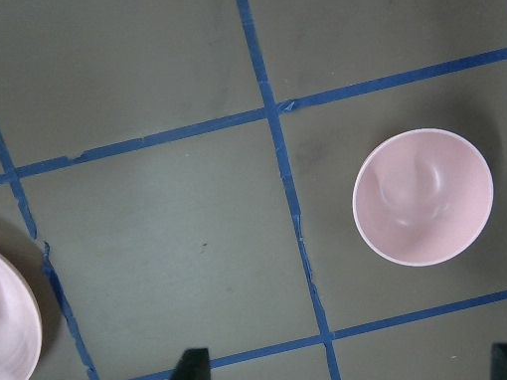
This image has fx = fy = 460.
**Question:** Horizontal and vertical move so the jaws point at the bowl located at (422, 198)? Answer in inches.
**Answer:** 3.5 inches right, 0.8 inches up

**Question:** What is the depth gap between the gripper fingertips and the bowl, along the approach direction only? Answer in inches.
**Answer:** 11.1 inches

